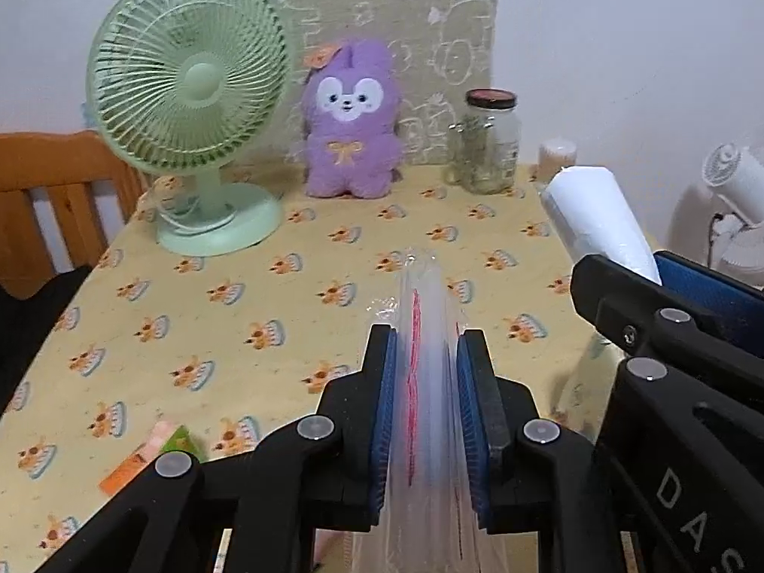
Operator: To move the purple plush at column 351, row 96 onto the spot of the green fan at column 189, row 65 by the shortest path, which way does it go in the image, right or left?
Robot: left
Operator: In the OpenGL convention, where the camera looks down the negative z axis, which object has the more negative z value, the green fan at column 189, row 65 or the purple plush at column 351, row 96?
Robot: the purple plush
Operator: Rotate the picture 90 degrees clockwise. Does the purple plush at column 351, row 96 end up above or below the green fan at column 189, row 65?
Robot: below
Operator: If the camera moved only as far as the purple plush at column 351, row 96 is away, would it still fall short of the green fan at column 189, row 65?
Robot: no
